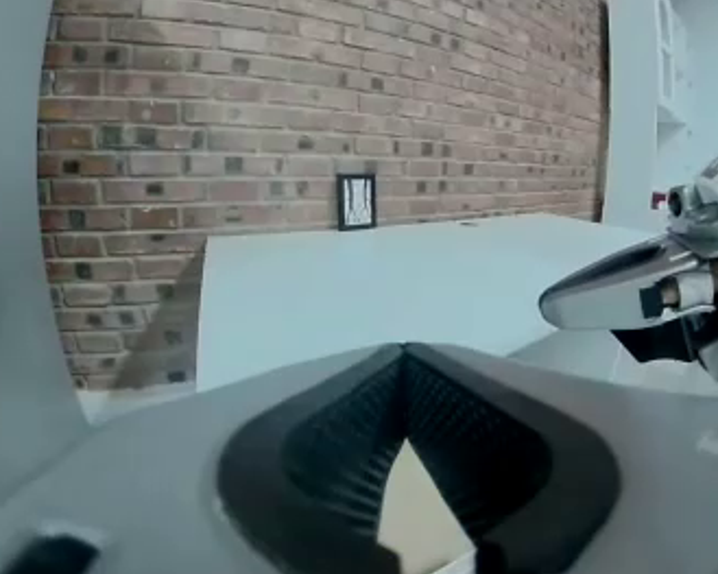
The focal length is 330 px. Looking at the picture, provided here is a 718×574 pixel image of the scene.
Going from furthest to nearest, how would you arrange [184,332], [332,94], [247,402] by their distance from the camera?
[184,332]
[332,94]
[247,402]

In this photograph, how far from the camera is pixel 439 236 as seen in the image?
85.6 centimetres

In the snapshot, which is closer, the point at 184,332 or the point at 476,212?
the point at 184,332

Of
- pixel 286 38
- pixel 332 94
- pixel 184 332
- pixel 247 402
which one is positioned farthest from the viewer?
pixel 184 332

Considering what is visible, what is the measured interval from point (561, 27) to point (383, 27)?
964 mm

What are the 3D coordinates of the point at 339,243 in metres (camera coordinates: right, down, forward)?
(-0.047, -0.100, 0.773)

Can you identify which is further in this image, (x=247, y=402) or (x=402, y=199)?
(x=402, y=199)

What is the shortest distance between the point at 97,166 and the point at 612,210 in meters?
2.002

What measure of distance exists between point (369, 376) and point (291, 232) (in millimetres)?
780

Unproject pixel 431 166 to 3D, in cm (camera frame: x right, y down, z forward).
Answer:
(22.1, -36.3, 94.5)

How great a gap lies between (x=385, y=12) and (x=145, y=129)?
69.9 cm

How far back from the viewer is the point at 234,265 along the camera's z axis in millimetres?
610

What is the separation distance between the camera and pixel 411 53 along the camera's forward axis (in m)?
0.776

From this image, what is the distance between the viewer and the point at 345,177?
2.721ft

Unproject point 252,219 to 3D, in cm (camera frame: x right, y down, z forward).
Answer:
(-26.5, -15.7, 78.9)

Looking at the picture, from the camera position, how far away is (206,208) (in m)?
0.735

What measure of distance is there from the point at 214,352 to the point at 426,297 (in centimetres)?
30.1

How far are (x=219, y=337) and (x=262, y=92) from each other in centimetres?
58.8

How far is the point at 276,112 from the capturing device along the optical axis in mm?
709

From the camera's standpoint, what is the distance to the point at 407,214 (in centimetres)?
97.1

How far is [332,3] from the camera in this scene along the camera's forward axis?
0.638m

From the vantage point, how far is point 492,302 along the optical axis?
485mm

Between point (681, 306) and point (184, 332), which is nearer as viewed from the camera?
point (681, 306)
